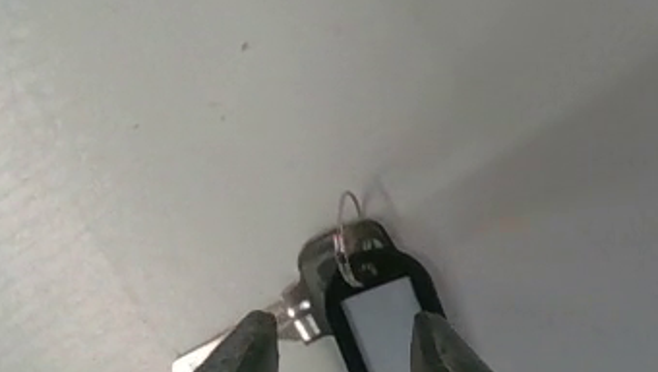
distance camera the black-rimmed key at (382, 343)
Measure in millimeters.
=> Roughly 167 mm from the viewpoint.
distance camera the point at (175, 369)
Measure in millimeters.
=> Roughly 170 mm from the viewpoint.
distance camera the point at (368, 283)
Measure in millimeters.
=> Roughly 165 mm from the viewpoint.
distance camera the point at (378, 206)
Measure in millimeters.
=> Roughly 165 mm from the viewpoint.
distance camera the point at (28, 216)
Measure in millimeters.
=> Roughly 171 mm from the viewpoint.
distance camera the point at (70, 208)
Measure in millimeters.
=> Roughly 170 mm from the viewpoint.
